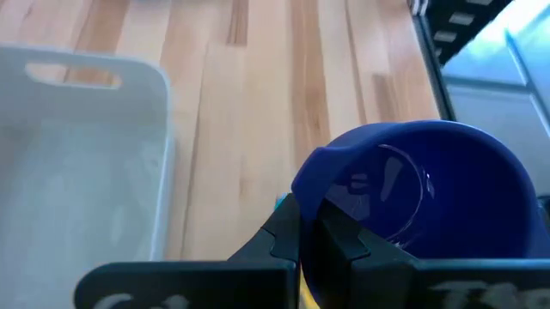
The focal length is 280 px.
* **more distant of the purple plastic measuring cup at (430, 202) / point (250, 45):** Point (250, 45)
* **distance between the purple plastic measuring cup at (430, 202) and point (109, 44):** 33cm
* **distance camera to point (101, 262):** 21cm
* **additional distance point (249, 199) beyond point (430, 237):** 13cm
